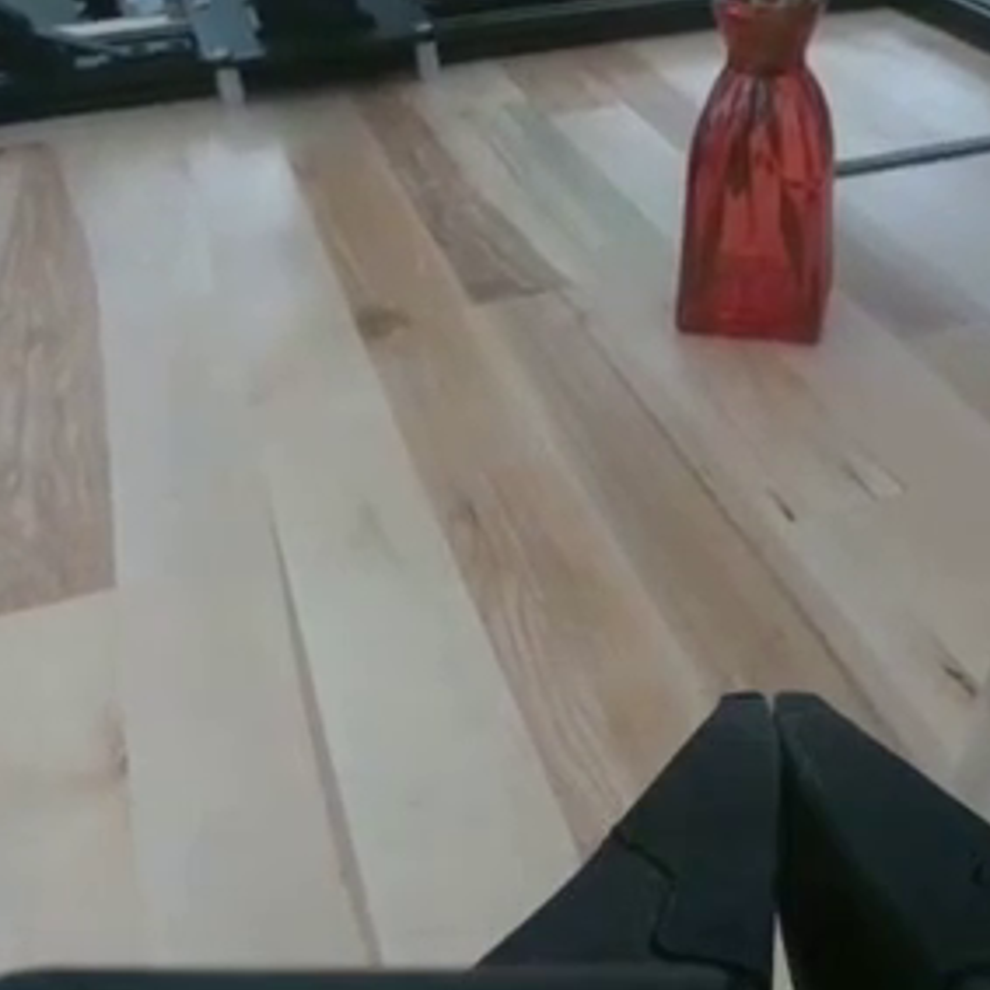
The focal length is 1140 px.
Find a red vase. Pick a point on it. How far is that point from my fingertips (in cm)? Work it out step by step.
Where the fingertips would meet: at (772, 735), depth ≈ 10.9 cm
Red vase: at (764, 148), depth ≈ 36.2 cm
Forward = object depth − fingertip depth = 36.2 − 10.9 = 25.3 cm
Right of the fingertips ≈ 2.2 cm
Down from the fingertips ≈ -14.4 cm
Total distance = √(forward² + right² + down²) = √(25.3² + 2.2² + (-14.4)²) = 29.2 cm
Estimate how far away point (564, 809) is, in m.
0.247
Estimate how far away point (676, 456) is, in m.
0.349
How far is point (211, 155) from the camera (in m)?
0.541
